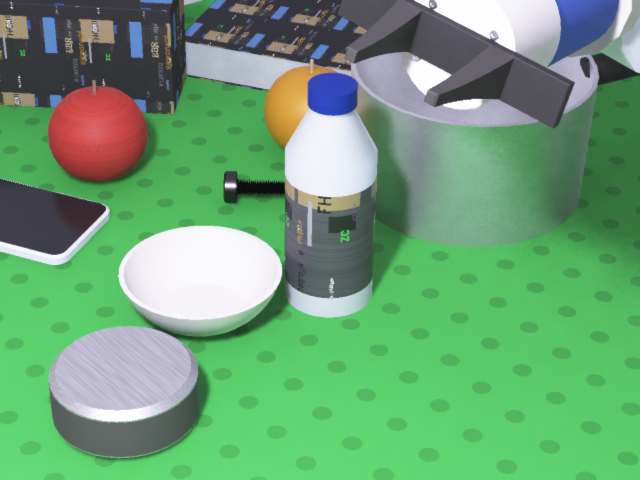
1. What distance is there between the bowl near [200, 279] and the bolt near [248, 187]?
It comes to 4.1 in.
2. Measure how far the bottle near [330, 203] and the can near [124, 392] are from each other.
Around 6.8 in.
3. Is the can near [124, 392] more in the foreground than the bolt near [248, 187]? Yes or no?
Yes
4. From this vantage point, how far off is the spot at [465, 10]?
The depth is 28.0 in.
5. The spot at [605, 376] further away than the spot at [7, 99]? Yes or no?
No
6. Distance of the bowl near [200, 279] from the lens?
I'd say 39.2 in.
